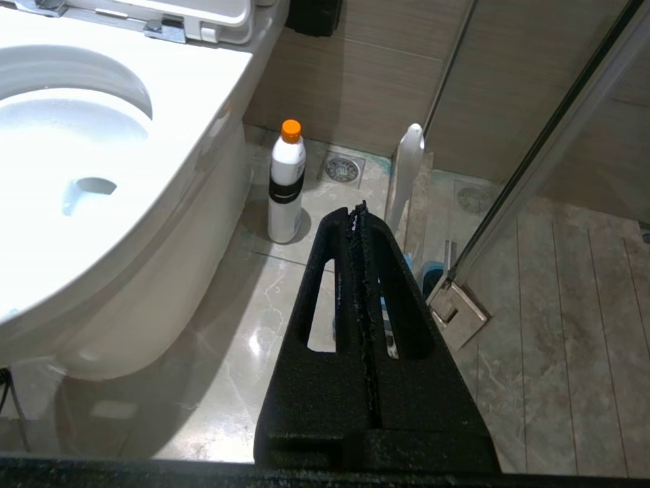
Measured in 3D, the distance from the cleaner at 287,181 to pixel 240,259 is 8.3in.
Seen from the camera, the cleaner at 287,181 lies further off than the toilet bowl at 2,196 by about 8.2in.
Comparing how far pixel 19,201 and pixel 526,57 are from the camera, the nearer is pixel 19,201.
